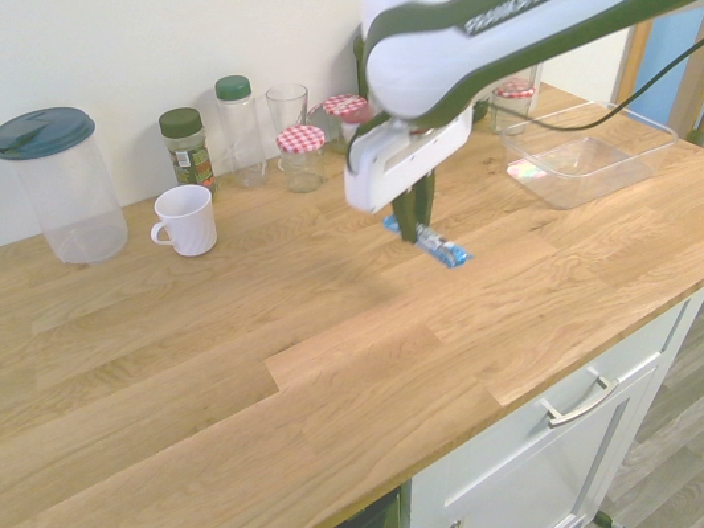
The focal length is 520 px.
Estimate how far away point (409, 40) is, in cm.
37.4
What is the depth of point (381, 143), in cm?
52.4
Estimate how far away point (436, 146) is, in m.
0.598
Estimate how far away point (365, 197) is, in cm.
53.9
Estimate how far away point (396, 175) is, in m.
0.558
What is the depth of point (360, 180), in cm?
53.4
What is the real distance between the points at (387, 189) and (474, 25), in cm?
23.5
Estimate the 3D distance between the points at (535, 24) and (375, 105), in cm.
24.0
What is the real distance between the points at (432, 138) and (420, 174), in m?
0.043
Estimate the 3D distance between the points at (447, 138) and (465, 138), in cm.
4.1
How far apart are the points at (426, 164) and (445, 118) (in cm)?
19.9
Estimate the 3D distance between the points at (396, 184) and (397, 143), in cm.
4.8
